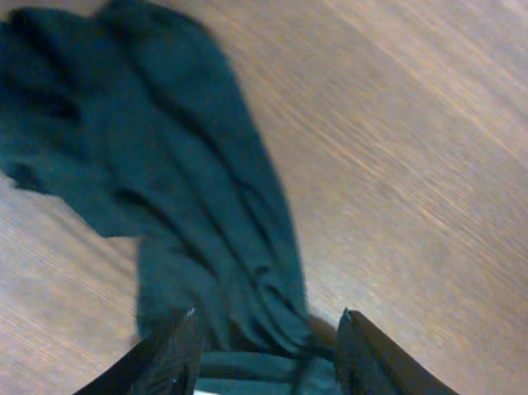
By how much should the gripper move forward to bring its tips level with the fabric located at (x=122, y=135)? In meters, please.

0.188 meters.

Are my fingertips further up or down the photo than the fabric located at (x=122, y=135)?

Down.

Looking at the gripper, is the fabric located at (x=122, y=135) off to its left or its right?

Left.

